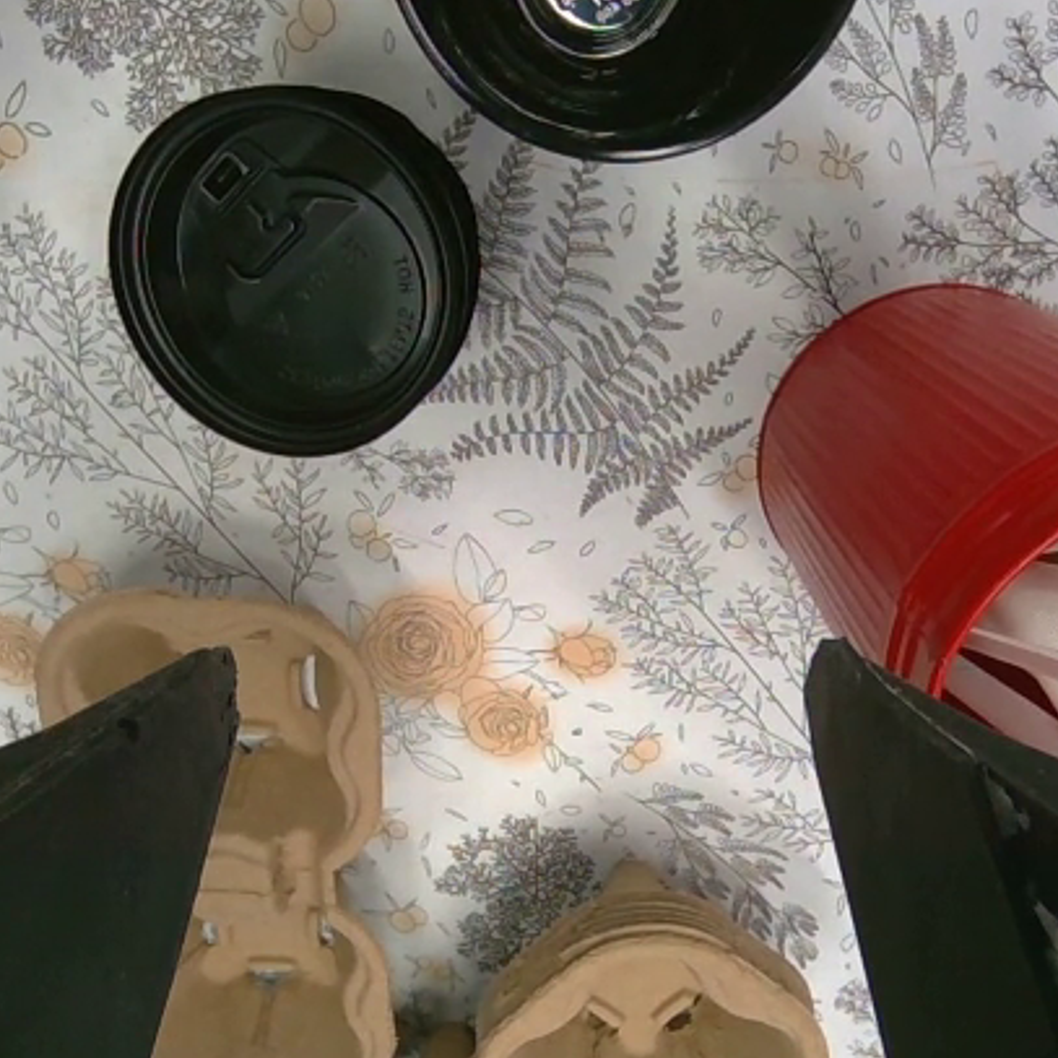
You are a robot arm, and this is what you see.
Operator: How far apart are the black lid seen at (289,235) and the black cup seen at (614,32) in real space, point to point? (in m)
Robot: 0.101 m
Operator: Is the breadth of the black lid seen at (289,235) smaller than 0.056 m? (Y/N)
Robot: N
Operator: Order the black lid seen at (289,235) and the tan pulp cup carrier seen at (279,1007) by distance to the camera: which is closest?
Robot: the black lid
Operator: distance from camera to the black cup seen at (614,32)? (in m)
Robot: 0.267 m
